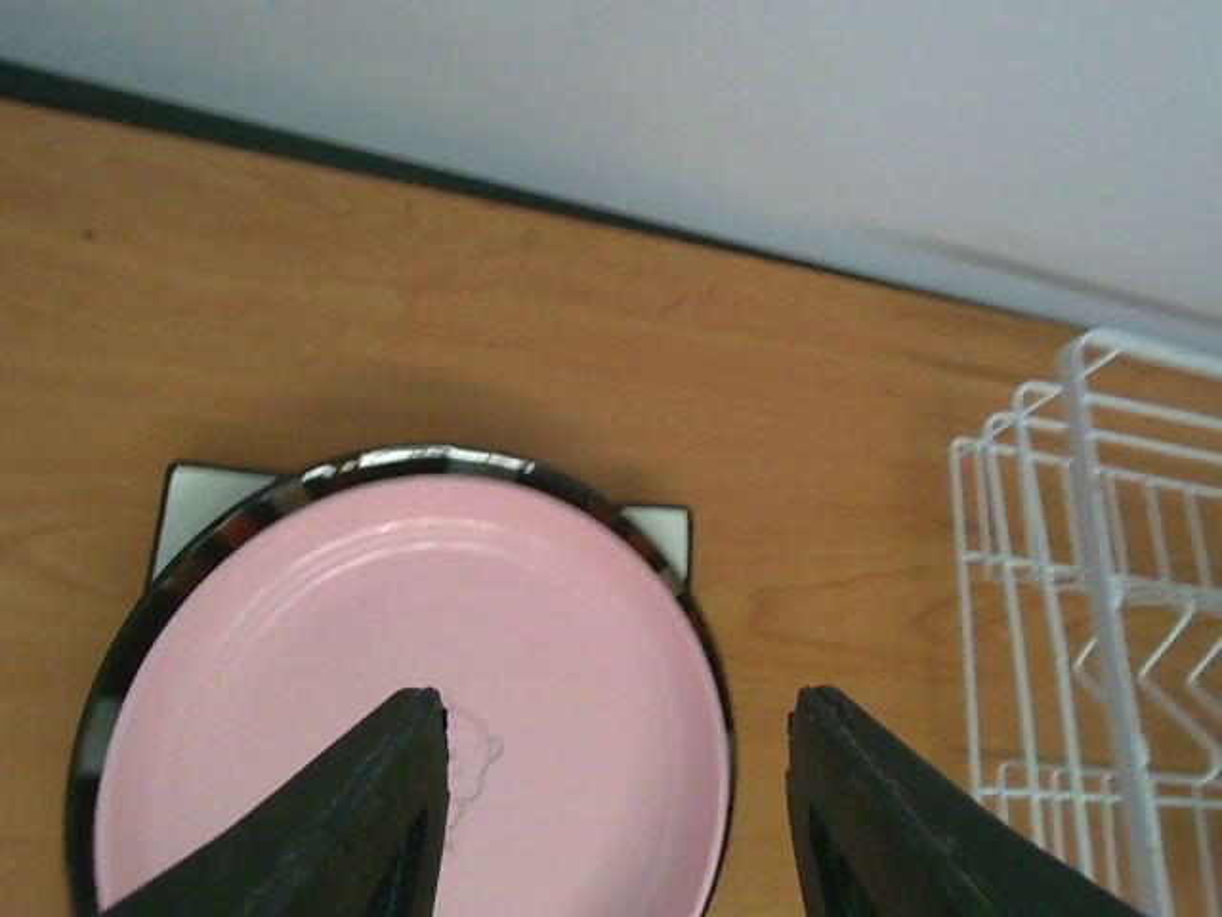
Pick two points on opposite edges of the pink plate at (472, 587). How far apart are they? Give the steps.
True size ≈ 19.4 cm
Edge pixels: (132, 687), (718, 704)
Apparent size = sqrt((718 - 132)^2 + (704 - 687)^2) = 586 px
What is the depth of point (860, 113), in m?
0.347
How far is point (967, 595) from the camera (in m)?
0.390
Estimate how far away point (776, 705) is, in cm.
34.4
